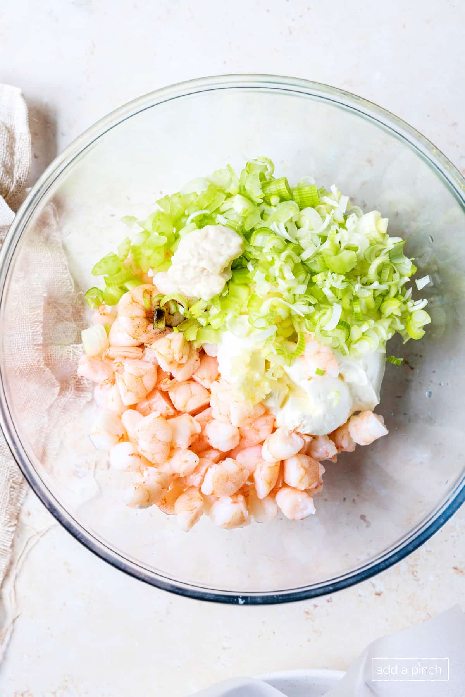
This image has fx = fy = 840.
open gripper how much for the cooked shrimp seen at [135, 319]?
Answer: 2.4 cm
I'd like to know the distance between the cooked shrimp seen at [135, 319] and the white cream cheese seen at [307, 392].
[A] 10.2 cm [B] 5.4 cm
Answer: [A]
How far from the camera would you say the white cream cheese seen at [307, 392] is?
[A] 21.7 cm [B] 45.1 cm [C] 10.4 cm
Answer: [B]
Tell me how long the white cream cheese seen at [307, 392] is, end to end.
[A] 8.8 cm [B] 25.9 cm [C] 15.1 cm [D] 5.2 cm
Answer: [A]
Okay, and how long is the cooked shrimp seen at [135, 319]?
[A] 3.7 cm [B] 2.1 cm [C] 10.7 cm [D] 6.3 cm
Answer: [A]
